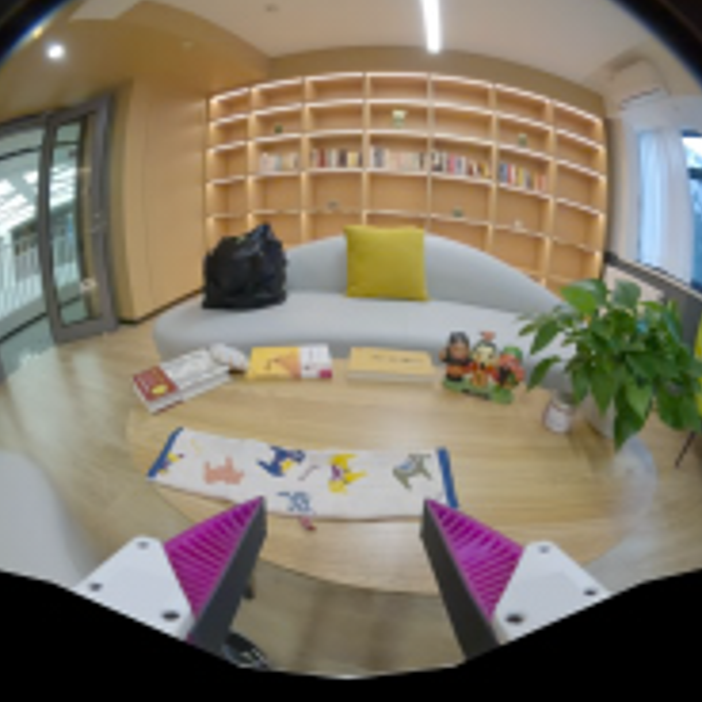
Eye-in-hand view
Compare the depth of pixel column 299, row 600 and pixel column 253, row 207. Which is farther?
a. pixel column 299, row 600
b. pixel column 253, row 207
b.
How much distance lies between pixel column 391, row 215 and pixel column 585, row 421, point to point?
a. 2.67 metres
b. 4.73 metres
c. 1.51 metres
d. 8.38 metres
a.
What's the length of the vector from pixel column 364, row 295 to pixel column 429, row 116?
a. 3.00 metres
b. 2.00 metres
c. 4.50 metres
b.
What is the distance between the camera and pixel column 429, row 116?
a. 2.29 metres
b. 0.86 metres
c. 1.41 metres
a.
